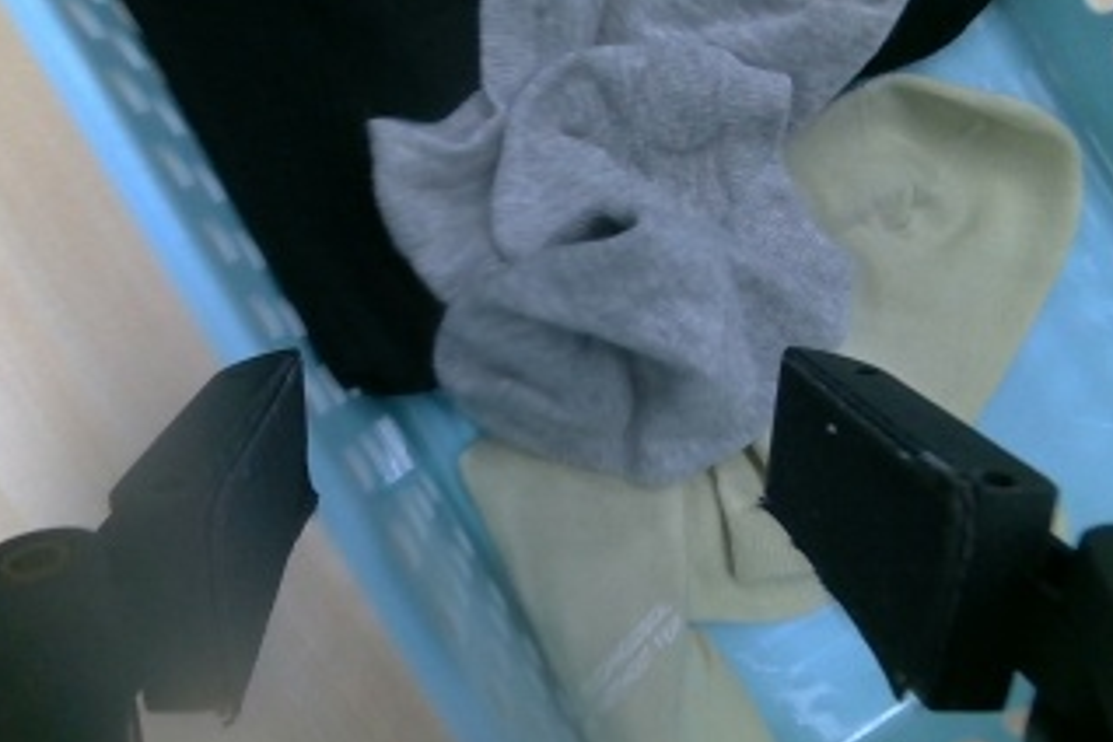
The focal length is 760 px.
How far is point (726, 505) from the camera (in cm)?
18.7
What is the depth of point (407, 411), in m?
0.193
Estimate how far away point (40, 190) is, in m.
0.198
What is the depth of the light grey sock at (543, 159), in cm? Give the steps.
True span ≈ 10.4 cm
Opposite edges: (372, 125), (808, 213)
Span in the image = √((808 − 372)² + (213 − 125)²) = 445 px
Distance from the camera = focal length × true span / span in the image = 760 × 10.4 / 445 = 17.8 cm
